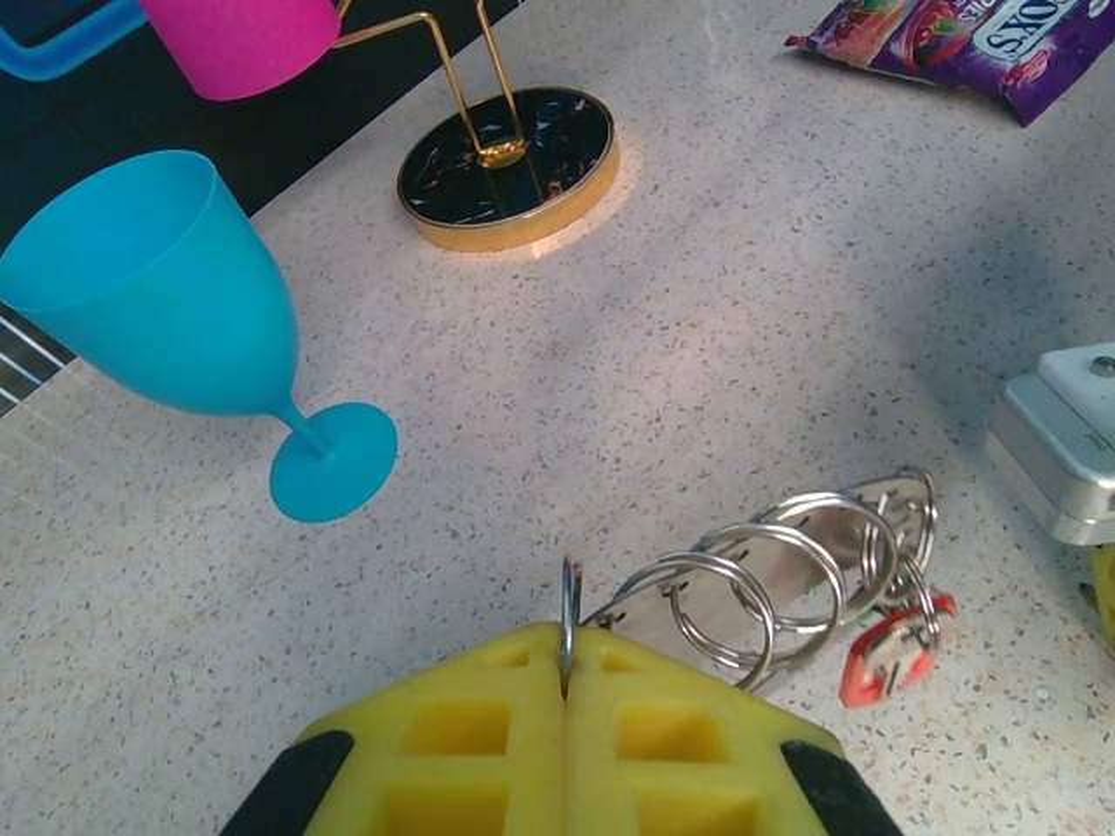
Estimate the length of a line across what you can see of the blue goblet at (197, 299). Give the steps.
Physical size ≈ 18.1 cm
Opposite edges: (60, 196), (395, 448)
Apparent size = √((395 - 60)² + (448 - 196)²) = 419 px
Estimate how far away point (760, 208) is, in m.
0.40
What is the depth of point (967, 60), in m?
0.39
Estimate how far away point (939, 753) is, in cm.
22.8
